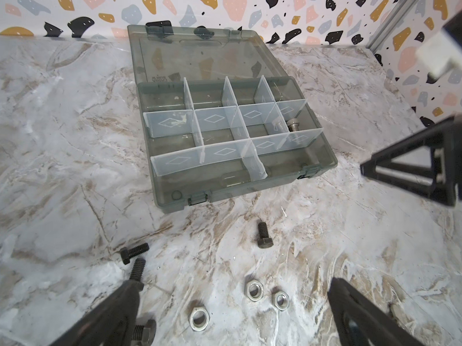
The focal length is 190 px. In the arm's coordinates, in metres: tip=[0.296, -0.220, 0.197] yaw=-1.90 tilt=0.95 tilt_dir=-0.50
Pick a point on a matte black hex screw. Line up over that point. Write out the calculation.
Matte black hex screw: pixel (127, 254)
Where the gripper would land: (202, 285)
Gap right in the image ≈ -0.095 m
Gap up in the image ≈ 0.033 m
Image right, in the arm's axes = (cos(yaw), sin(yaw)) = (cos(-1.90), sin(-1.90)) = (-0.323, -0.946)
Image up, in the arm's axes = (-sin(yaw), cos(yaw)) = (0.946, -0.323)
Move = gap right × image right + gap up × image up = -0.095 × (-0.323, -0.946) + 0.033 × (0.946, -0.323) = (0.062, 0.079) m
Goal = tip + move = (0.296, -0.220) + (0.062, 0.079) = (0.358, -0.141) m
Distance to move = √(0.062² + 0.079²) = 0.100 m
Lined up already (within 0.02 m)? 0.100 ≥ 0.02, so no
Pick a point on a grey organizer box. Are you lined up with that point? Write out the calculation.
Grey organizer box: pixel (224, 149)
Where the gripper would land: (202, 285)
Gap right in the image ≈ 0.016 m
Gap up in the image ≈ 0.176 m
Image right, in the arm's axes = (cos(yaw), sin(yaw)) = (cos(-1.90), sin(-1.90)) = (-0.323, -0.946)
Image up, in the arm's axes = (-sin(yaw), cos(yaw)) = (0.946, -0.323)
Move = gap right × image right + gap up × image up = 0.016 × (-0.323, -0.946) + 0.176 × (0.946, -0.323) = (0.161, -0.072) m
Goal = tip + move = (0.296, -0.220) + (0.161, -0.072) = (0.457, -0.292) m
Distance to move = √(0.161² + (-0.072)²) = 0.176 m
Lined up (within 0.02 m)? 0.176 ≥ 0.02, so no
